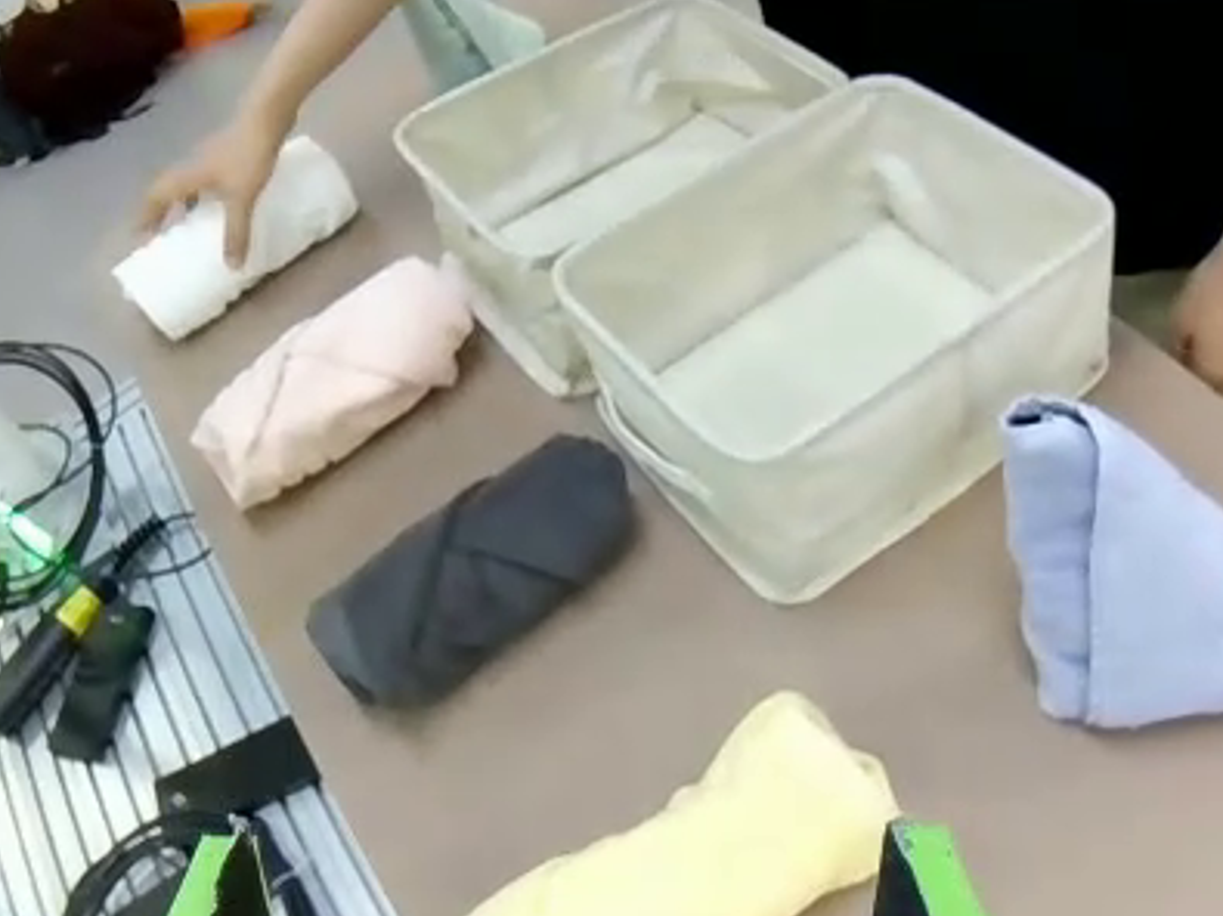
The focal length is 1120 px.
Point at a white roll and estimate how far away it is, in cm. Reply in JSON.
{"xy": [181, 280], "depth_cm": 90.3}
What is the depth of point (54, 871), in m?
0.849
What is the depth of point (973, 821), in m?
0.550
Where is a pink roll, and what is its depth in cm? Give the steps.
Pixel: (345, 372)
Edge pixels: (212, 466), (462, 294)
Size in the image = √((462 - 212)² + (466 - 294)²) = 303 px
Physical size ≈ 21.5 cm
Depth = focal length × physical size / size in the image = 1120 × 21.5 / 303 = 79.5 cm
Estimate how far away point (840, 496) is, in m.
0.587
